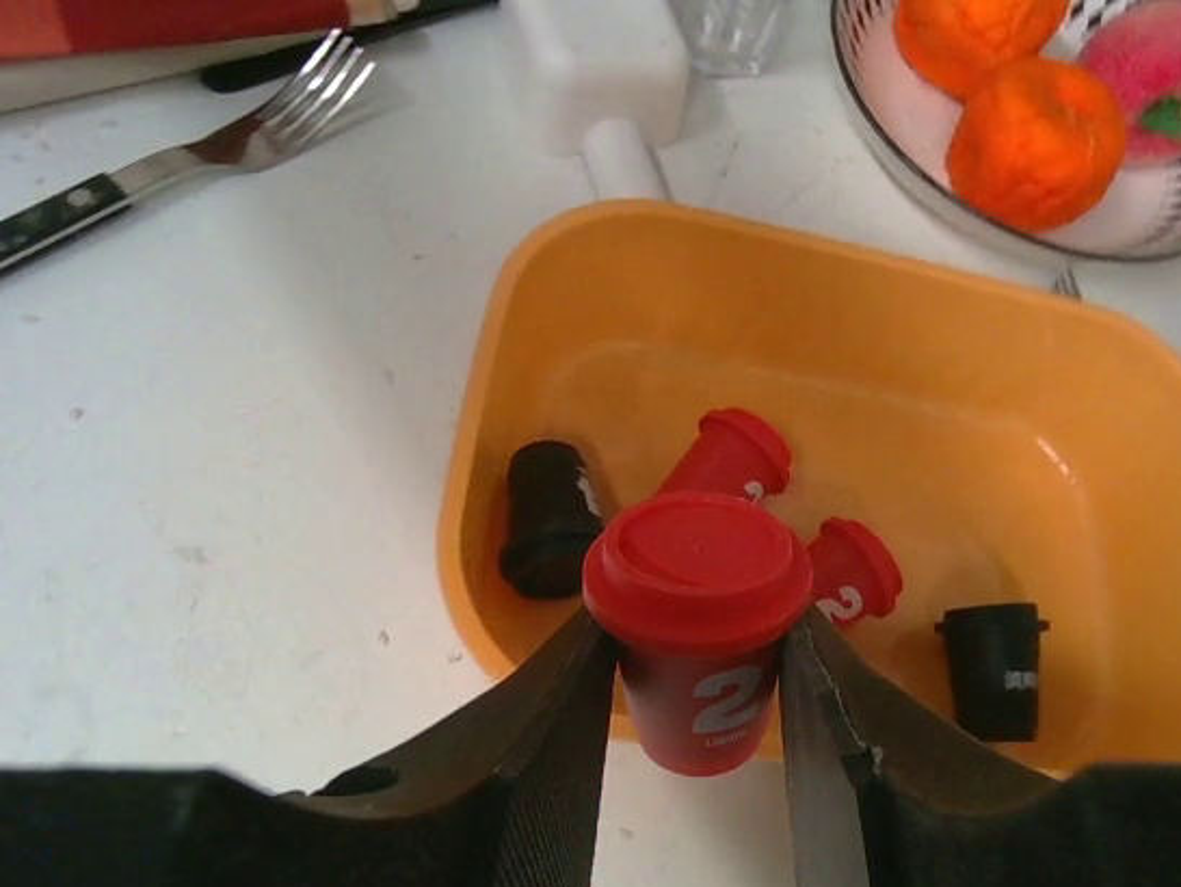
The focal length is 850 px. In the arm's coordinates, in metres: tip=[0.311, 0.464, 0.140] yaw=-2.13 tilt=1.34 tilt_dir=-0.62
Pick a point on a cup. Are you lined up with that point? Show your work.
Cup: pixel (695, 578)
Where the gripper would land if lowered vertically: (666, 627)
Offset right in the picture ≈ 0.000 m
Offset up in the picture ≈ 0.000 m
Picture right, in the arm's axes = (cos(yaw), sin(yaw)) = (cos(-2.13), sin(-2.13)) = (-0.531, -0.848)
Picture up, in the arm's axes = (-sin(yaw), cos(yaw)) = (0.848, -0.531)
Move = offset right * picture right + offset up * picture up = 0.000 * (-0.531, -0.848) + 0.000 * (0.848, -0.531) = (0.000, 0.000) m
Goal = tip + move = (0.311, 0.464) + (0.000, 0.000) = (0.311, 0.464) m
Distance to move = sqrt(0.000^2 + 0.000^2) = 0.000 m
Lined up (within 0.02 m)? 0.000 < 0.02, so yes
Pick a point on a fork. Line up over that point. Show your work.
Fork: pixel (290, 120)
Where the gripper would land if lowered vertically: (666, 627)
Offset right in the picture ≈ -0.127 m
Offset up in the picture ≈ 0.228 m
Picture right, in the arm's axes = (cos(yaw), sin(yaw)) = (cos(-2.13), sin(-2.13)) = (-0.531, -0.848)
Picture up, in the arm's axes = (-sin(yaw), cos(yaw)) = (0.848, -0.531)
Move = offset right * picture right + offset up * picture up = -0.127 * (-0.531, -0.848) + 0.228 * (0.848, -0.531) = (0.261, -0.013) m
Goal = tip + move = (0.311, 0.464) + (0.261, -0.013) = (0.572, 0.451) m
Distance to move = sqrt(0.261^2 + (-0.013)^2) = 0.261 m
Lined up before the move (within 0.02 m)? 0.261 >= 0.02, so no
